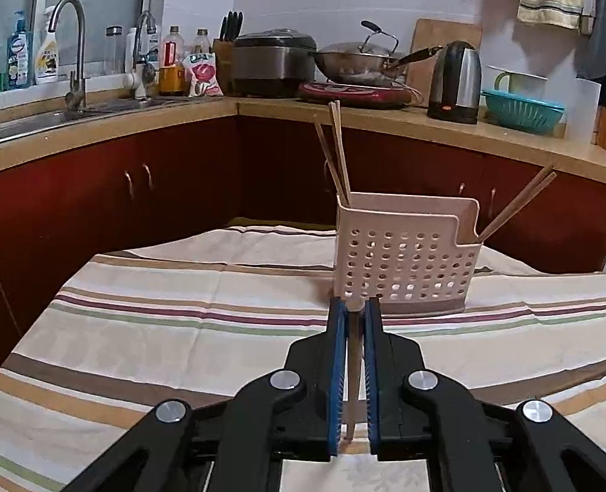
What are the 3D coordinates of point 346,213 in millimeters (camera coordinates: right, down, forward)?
(48, -36, 399)

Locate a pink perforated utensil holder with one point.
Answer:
(406, 255)

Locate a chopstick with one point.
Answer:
(353, 370)

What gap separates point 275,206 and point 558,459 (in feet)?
3.606

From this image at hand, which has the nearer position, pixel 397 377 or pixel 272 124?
pixel 397 377

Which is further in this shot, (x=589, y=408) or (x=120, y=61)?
(x=120, y=61)

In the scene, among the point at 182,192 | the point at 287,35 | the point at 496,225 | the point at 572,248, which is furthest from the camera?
the point at 287,35

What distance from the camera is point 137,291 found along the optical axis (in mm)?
486

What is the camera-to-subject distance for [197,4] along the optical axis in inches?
53.71

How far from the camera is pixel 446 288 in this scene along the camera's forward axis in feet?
1.463

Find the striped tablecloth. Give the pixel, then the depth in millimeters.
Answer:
(148, 341), 401 millimeters

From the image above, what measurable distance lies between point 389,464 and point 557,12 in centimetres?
132.8

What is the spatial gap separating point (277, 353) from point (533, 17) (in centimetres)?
129.0

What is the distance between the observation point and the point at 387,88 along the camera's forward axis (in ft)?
3.345

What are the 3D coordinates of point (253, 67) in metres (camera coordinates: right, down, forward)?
(-0.180, -0.585, 1.105)

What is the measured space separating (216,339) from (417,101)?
111.4 centimetres

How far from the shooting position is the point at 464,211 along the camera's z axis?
45.3cm

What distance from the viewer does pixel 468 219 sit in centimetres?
45.2

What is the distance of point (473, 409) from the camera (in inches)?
2.43

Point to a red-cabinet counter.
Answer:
[89, 204]

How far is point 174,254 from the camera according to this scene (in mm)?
609
